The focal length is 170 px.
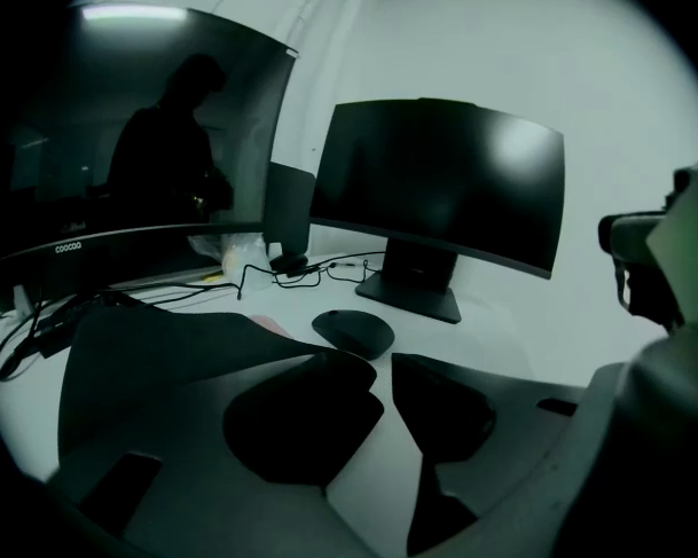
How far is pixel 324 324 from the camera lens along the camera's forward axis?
0.219 metres

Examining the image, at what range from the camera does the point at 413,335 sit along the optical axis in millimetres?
240

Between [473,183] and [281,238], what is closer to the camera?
[473,183]

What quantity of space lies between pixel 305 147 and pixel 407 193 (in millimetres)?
373

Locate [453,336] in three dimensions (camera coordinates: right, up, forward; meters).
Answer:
(0.165, -0.093, 0.243)

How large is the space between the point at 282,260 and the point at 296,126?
441mm

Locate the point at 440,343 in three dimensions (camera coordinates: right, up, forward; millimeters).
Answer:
(133, -95, 226)

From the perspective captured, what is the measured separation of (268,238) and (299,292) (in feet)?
0.626

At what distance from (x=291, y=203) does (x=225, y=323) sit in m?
0.341

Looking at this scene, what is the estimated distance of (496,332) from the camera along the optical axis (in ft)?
0.855

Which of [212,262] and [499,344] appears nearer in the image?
[499,344]

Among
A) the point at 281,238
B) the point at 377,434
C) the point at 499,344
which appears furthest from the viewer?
the point at 281,238

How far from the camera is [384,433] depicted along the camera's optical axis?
10.8cm

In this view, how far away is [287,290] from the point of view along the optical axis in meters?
0.323

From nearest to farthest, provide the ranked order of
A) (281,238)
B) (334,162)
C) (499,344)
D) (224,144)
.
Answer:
(224,144) < (499,344) < (334,162) < (281,238)

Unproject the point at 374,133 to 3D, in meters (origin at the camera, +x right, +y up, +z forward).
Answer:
(0.051, 0.316, 0.305)

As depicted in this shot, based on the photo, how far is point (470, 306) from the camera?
35.9 cm

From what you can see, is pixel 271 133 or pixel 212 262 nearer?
pixel 271 133

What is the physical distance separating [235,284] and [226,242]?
7.9 cm

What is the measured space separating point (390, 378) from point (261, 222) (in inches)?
12.02

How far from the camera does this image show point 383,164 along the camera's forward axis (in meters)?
0.311

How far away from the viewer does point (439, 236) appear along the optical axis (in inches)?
11.55

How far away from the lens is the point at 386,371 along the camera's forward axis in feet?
0.563
